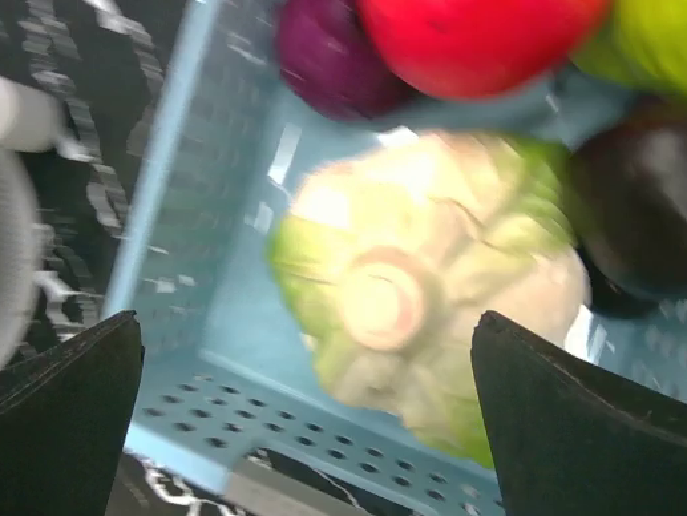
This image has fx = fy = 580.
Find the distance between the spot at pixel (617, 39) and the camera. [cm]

18.9

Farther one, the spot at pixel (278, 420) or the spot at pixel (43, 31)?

spot at pixel (43, 31)

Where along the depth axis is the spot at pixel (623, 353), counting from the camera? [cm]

26.0

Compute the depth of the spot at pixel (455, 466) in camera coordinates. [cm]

27.1

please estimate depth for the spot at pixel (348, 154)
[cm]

28.2

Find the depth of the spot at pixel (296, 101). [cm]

28.5

